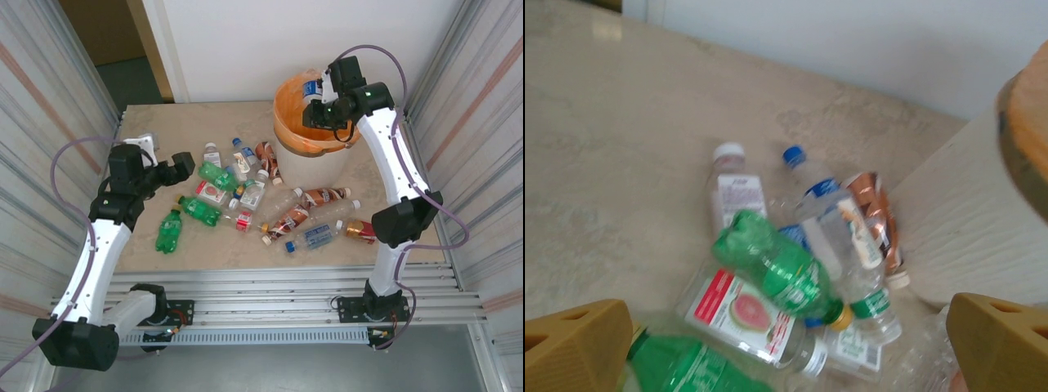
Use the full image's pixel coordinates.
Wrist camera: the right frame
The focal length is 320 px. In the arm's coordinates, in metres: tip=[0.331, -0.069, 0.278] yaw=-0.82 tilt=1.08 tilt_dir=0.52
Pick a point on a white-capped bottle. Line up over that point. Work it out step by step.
White-capped bottle: pixel (733, 184)
Spot straight below the gripper: (683, 364)
Offset right in the picture ≈ 0.027 m
Offset up in the picture ≈ 0.192 m
Picture right, in the arm's axes = (cos(yaw), sin(yaw)) = (cos(-0.82), sin(-0.82)) = (0.682, -0.731)
Picture up, in the arm's axes = (-sin(yaw), cos(yaw)) = (0.731, 0.682)
Move = offset right × picture right + offset up × picture up = 0.027 × (0.682, -0.731) + 0.192 × (0.731, 0.682) = (0.159, 0.111) m
Target = tip + move = (0.331, -0.069) + (0.159, 0.111) = (0.490, 0.042) m
Length of the move = √(0.159² + 0.111²) = 0.194 m
Lined up before moving (within 0.02 m)? 0.194 ≥ 0.02, so no
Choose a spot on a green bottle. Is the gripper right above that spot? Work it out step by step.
Green bottle: pixel (778, 273)
Spot straight below the gripper: (683, 364)
Offset right in the picture ≈ 0.067 m
Offset up in the picture ≈ 0.074 m
Picture right, in the arm's axes = (cos(yaw), sin(yaw)) = (cos(-0.82), sin(-0.82)) = (0.682, -0.731)
Picture up, in the arm's axes = (-sin(yaw), cos(yaw)) = (0.731, 0.682)
Move = offset right × picture right + offset up × picture up = 0.067 × (0.682, -0.731) + 0.074 × (0.731, 0.682) = (0.100, 0.001) m
Target = tip + move = (0.331, -0.069) + (0.100, 0.001) = (0.431, -0.068) m
Length of the move = √(0.100² + 0.001²) = 0.100 m
Lined up (within 0.02 m)? 0.100 ≥ 0.02, so no
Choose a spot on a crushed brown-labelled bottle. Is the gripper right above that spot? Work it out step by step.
Crushed brown-labelled bottle: pixel (872, 216)
Spot straight below the gripper: (683, 364)
Offset right in the picture ≈ 0.217 m
Offset up in the picture ≈ 0.186 m
Picture right, in the arm's axes = (cos(yaw), sin(yaw)) = (cos(-0.82), sin(-0.82)) = (0.682, -0.731)
Picture up, in the arm's axes = (-sin(yaw), cos(yaw)) = (0.731, 0.682)
Move = offset right × picture right + offset up × picture up = 0.217 × (0.682, -0.731) + 0.186 × (0.731, 0.682) = (0.284, -0.032) m
Target = tip + move = (0.331, -0.069) + (0.284, -0.032) = (0.615, -0.101) m
Length of the move = √(0.284² + (-0.032)²) = 0.286 m
Lined up (within 0.02 m)? 0.286 ≥ 0.02, so no
